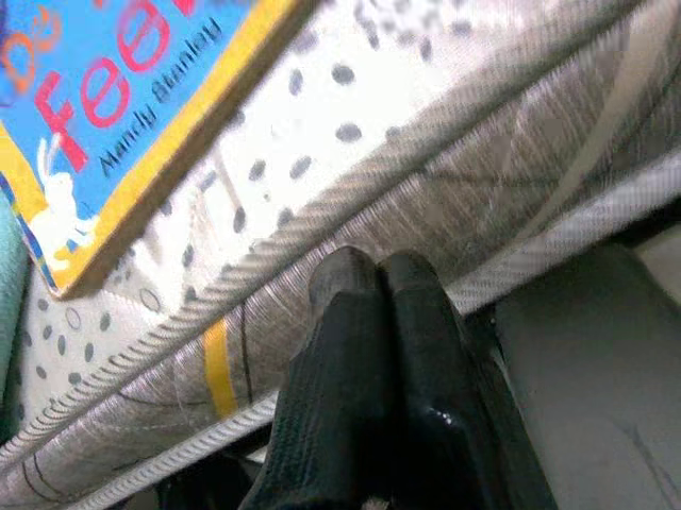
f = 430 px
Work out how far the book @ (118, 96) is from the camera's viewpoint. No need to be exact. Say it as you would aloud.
Sixteen centimetres.
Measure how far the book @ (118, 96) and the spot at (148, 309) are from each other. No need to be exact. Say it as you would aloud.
Eight centimetres.
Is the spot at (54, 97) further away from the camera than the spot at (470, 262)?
Yes.
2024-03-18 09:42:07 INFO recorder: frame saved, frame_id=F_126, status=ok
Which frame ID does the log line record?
The log line records frame ID F_126.
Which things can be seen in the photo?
A colourful book, a patterned padded surface with corded edges, a black gripper, a bit of teal material and a plain grey surface.
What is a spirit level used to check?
A spirit level is used to check whether a surface is perfectly horizontal or vertical.
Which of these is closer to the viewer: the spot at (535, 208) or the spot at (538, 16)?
The spot at (538, 16).
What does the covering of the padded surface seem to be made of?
Woven or quilted fabric
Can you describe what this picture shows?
A black two-fingered gripper reaches toward the edge of a patterned mattress-like cushion, with a colourful children's book lying on top.
